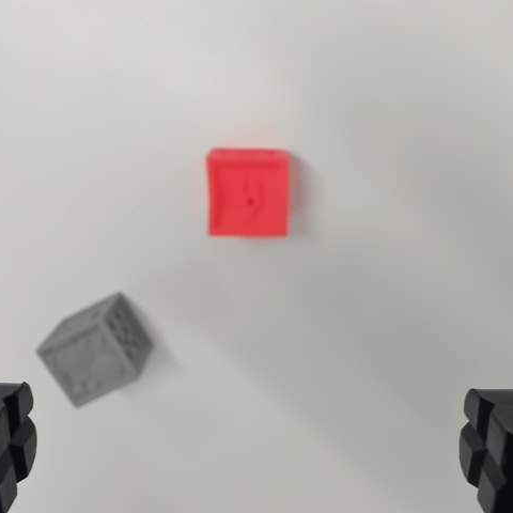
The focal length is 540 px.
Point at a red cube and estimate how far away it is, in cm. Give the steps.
Position in the image: (247, 179)
Endpoints: (210, 192), (288, 192)
Apparent size = 288 - 210 = 78 px
True size ≈ 5.2 cm
Depth = focal length · true size / apparent size = 540 · 5.2 / 78 = 36.0 cm
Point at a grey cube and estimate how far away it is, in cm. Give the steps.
Position in the image: (95, 352)
Endpoints: (51, 373), (141, 328)
Apparent size = √((141 - 51)² + (373 - 328)²) = 101 px
True size ≈ 7.4 cm
Depth = focal length · true size / apparent size = 540 · 7.4 / 101 = 39.6 cm
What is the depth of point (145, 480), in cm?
48.1
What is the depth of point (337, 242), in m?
0.42
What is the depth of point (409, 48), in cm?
38.2
